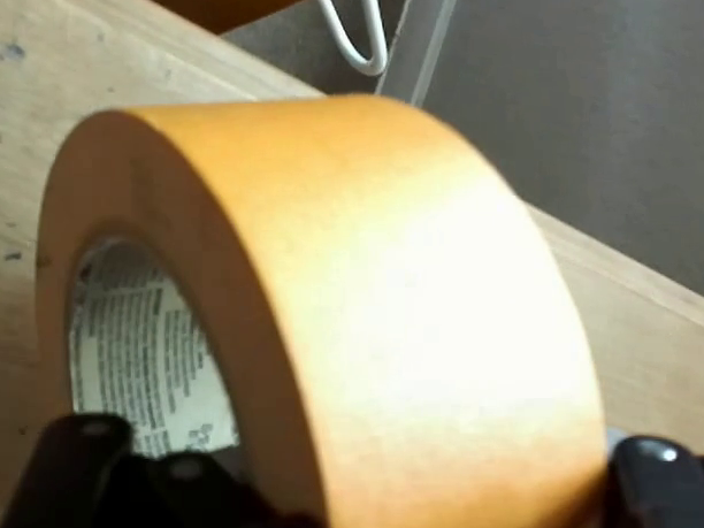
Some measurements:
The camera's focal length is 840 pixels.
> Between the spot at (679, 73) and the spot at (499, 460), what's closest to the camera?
The spot at (499, 460)
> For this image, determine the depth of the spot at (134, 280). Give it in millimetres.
176 millimeters
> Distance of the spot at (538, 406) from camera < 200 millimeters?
Yes
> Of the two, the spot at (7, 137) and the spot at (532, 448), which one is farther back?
The spot at (7, 137)
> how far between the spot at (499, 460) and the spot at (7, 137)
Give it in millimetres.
150 millimeters
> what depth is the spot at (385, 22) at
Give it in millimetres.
1196 millimeters
